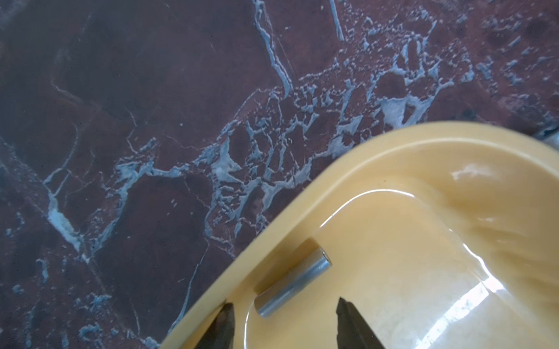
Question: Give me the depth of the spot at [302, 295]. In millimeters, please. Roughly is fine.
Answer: 127

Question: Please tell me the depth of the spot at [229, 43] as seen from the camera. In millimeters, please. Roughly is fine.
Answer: 147

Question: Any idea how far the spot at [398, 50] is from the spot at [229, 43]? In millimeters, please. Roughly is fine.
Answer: 101

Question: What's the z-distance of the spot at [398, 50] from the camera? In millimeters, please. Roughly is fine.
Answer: 130

